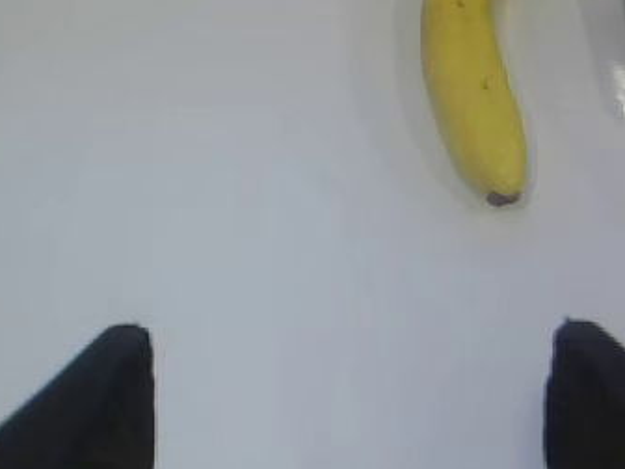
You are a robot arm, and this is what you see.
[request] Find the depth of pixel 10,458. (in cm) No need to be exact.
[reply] 9
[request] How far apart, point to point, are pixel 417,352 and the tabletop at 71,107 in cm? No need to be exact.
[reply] 22
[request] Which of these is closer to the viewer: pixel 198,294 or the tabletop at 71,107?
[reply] pixel 198,294
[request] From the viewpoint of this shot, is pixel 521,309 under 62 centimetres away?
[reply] yes
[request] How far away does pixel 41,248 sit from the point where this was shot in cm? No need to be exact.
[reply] 41
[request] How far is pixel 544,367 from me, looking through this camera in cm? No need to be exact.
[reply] 36
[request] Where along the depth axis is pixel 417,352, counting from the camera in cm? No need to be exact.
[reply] 37
